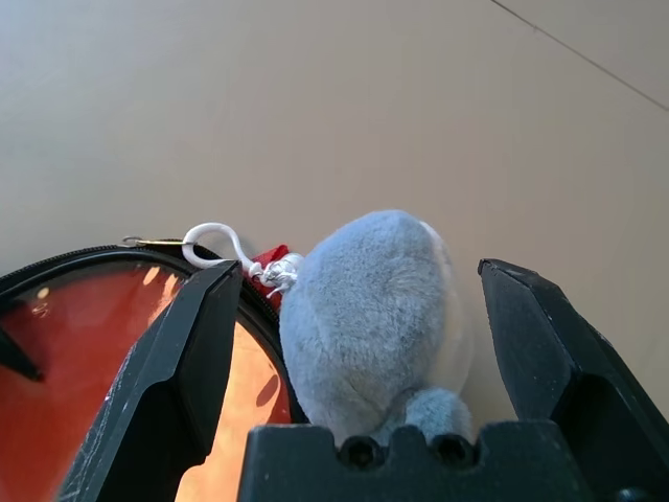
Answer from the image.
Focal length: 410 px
Of pixel 306,343 and pixel 208,289, which has the smaller depth?
(A) pixel 306,343 (B) pixel 208,289
(B) pixel 208,289
what is the distance from camera to the small grey pouch at 366,315 minus the distance to pixel 534,404
(A) 4 centimeters (B) 2 centimeters
(A) 4 centimeters
Assess if pixel 182,397 is at a larger distance from the camera than pixel 320,347.
(A) Yes (B) No
(B) No
Work out how far pixel 555,317 is from the camera's viewpoint.
(A) 15 centimeters (B) 5 centimeters (C) 24 centimeters (D) 9 centimeters
(D) 9 centimeters
Measure how far pixel 208,289 and the small grey pouch at 366,315 are from each other.
(A) 5 centimeters (B) 10 centimeters (C) 45 centimeters (D) 21 centimeters
(A) 5 centimeters
